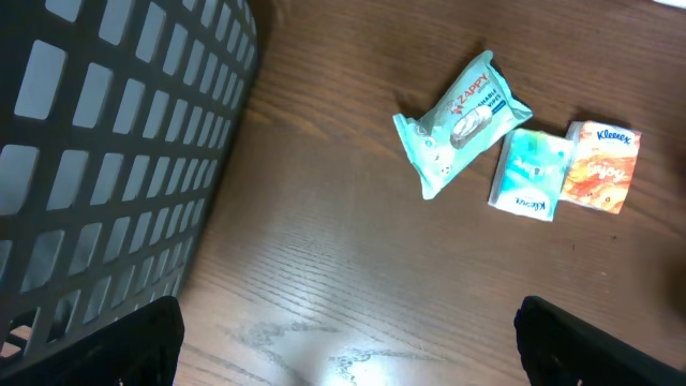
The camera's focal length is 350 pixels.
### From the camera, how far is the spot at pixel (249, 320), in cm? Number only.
35.8

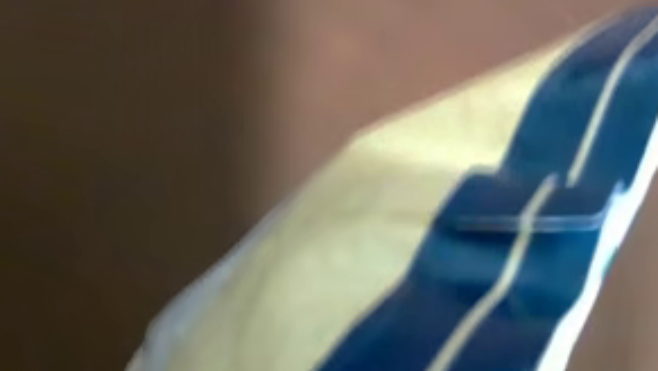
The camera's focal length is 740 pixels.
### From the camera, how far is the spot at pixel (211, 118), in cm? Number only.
17.3

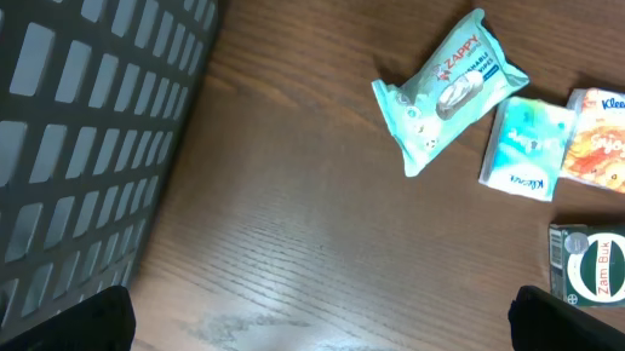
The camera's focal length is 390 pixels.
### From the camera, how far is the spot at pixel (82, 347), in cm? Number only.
8.1

